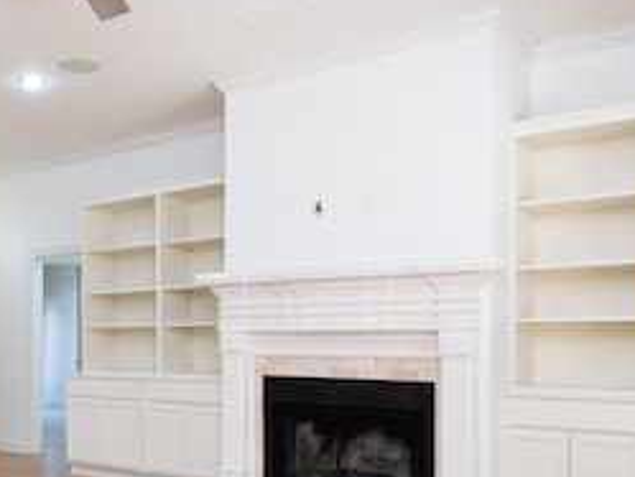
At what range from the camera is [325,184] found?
523 centimetres

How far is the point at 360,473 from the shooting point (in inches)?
208

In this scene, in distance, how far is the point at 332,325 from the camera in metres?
5.13

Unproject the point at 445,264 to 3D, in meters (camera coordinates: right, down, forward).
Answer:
(0.69, 0.16, 4.68)

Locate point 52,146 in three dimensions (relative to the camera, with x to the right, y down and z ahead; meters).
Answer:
(-2.54, -0.88, 7.30)

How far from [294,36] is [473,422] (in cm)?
248

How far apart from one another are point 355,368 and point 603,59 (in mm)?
2362

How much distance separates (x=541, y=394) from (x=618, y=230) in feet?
3.64

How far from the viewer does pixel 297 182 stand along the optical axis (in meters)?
5.34

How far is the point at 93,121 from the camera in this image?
6.52 m

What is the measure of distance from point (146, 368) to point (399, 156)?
126 inches

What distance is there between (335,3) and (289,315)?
1.97 m

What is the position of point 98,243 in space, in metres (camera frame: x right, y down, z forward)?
(-1.99, 0.05, 6.90)

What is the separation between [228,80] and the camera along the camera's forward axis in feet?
18.4

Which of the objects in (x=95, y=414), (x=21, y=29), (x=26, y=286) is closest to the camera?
(x=21, y=29)

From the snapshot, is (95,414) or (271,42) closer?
(271,42)

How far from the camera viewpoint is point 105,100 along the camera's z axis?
5.98 m

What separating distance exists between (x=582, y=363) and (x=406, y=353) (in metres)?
1.05

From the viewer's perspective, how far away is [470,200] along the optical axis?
477 cm

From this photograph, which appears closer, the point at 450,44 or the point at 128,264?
the point at 450,44

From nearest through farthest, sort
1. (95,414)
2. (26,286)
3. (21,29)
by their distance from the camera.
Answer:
(21,29) < (95,414) < (26,286)

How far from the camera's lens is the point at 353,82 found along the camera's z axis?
17.0 feet

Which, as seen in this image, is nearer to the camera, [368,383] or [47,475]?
[368,383]
